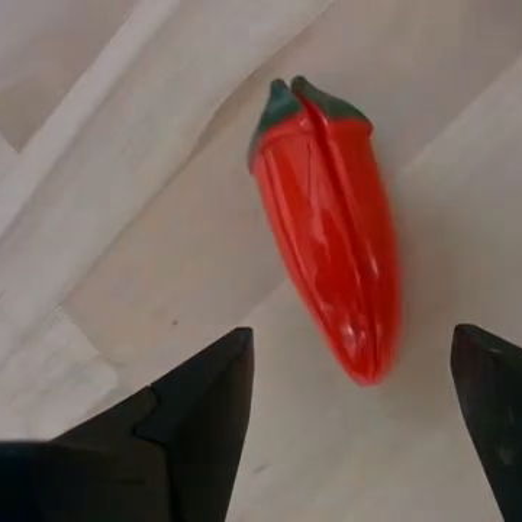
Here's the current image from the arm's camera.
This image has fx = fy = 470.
I'd like to know the width of the red toy chili pepper. Tell me briefly.
Answer:
About 0.029m across.
Sanity check: how long is the red toy chili pepper really? Tell me briefly.
Answer:
It comes to about 0.081m.
